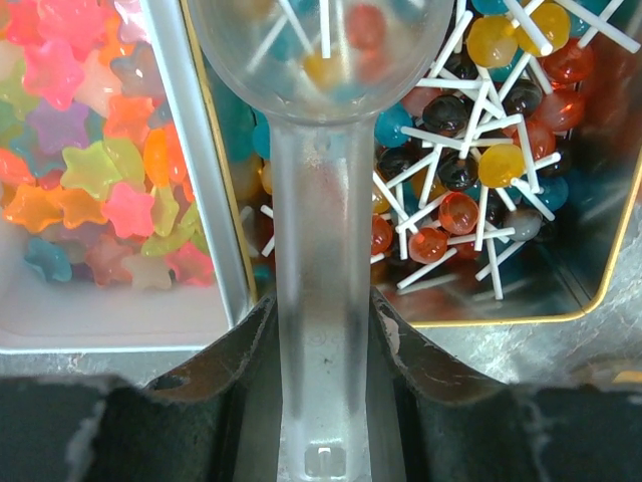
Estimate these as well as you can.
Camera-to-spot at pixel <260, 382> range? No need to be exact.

approx. 9 centimetres

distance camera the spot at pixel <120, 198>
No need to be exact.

approx. 16 centimetres

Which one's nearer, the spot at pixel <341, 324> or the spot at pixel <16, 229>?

the spot at pixel <341, 324>

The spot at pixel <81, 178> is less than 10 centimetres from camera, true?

no

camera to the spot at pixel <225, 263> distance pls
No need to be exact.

approx. 13 centimetres

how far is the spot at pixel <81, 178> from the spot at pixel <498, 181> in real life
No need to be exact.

approx. 15 centimetres

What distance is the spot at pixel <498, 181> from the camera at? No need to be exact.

approx. 14 centimetres

